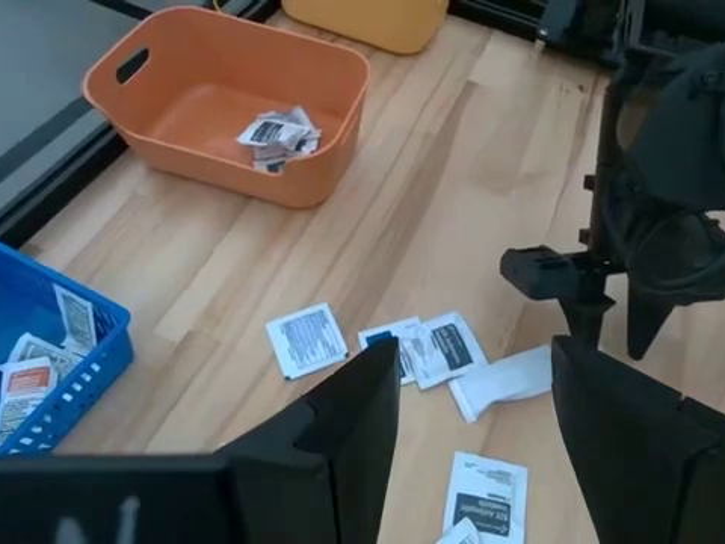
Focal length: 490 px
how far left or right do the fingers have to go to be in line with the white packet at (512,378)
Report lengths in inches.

1.9 right

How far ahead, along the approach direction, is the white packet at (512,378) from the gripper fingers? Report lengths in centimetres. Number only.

22.6

